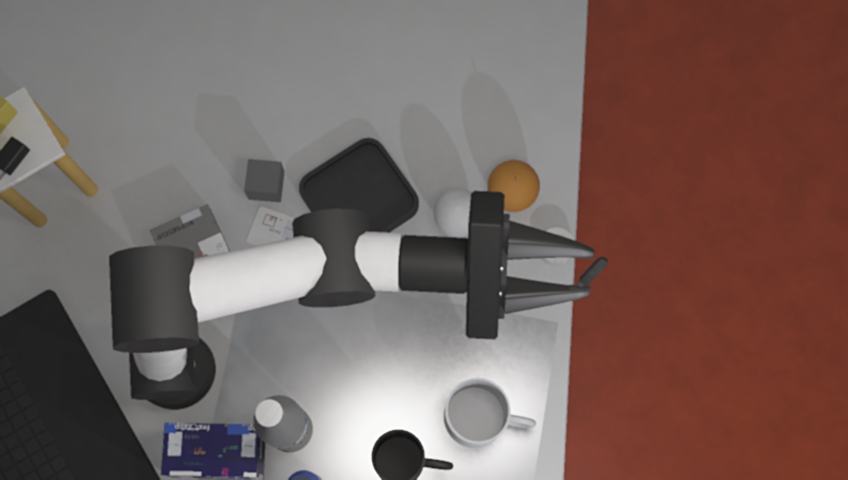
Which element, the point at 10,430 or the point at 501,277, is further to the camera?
the point at 10,430

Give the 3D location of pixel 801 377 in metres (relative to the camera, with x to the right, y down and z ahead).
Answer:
(0.714, 0.260, 2.138)

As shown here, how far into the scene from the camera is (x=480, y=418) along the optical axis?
148.8 cm

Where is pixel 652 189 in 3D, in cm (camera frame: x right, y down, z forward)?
(45.0, -9.9, 222.4)

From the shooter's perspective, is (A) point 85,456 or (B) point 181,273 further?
(A) point 85,456

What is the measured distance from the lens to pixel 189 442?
4.605 ft

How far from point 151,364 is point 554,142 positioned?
65.1 cm

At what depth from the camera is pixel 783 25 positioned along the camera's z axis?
231.2 cm

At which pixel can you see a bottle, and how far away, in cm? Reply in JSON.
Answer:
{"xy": [283, 424], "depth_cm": 129.8}

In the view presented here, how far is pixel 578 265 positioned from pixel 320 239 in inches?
44.08

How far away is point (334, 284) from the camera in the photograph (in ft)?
3.71

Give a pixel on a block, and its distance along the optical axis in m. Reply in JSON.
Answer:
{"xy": [264, 180], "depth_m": 1.522}

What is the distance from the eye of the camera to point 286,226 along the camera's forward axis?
1.55 m

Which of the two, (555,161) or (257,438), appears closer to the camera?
(257,438)

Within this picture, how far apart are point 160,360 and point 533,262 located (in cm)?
55.1

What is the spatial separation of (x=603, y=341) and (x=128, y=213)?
983mm

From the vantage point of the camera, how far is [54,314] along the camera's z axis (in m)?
1.51

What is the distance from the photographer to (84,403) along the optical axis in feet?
4.86

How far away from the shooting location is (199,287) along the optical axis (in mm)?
1058
